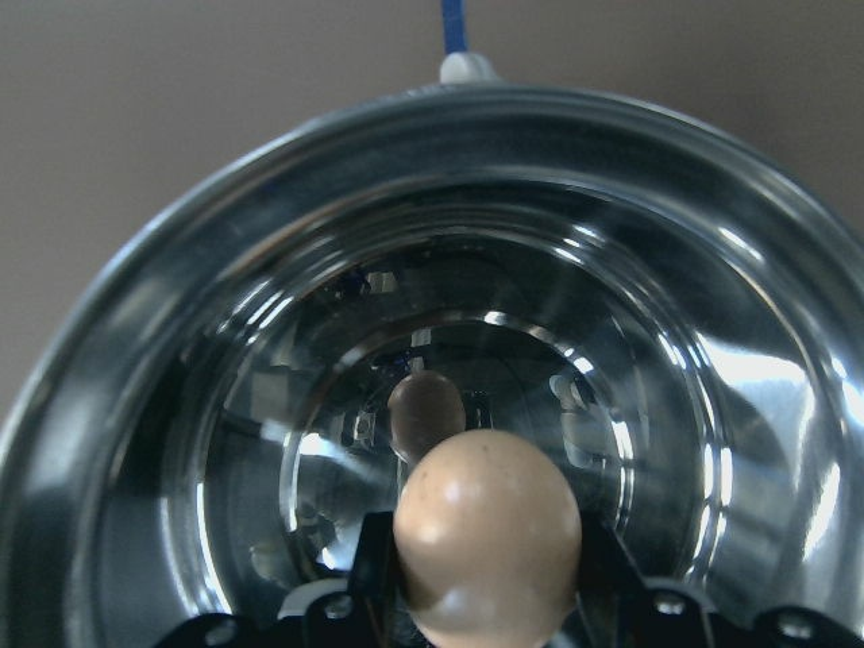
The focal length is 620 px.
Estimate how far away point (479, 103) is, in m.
0.150
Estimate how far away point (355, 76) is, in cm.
27.5
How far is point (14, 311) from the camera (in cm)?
26.2
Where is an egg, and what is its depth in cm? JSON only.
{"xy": [488, 525], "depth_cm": 13.4}
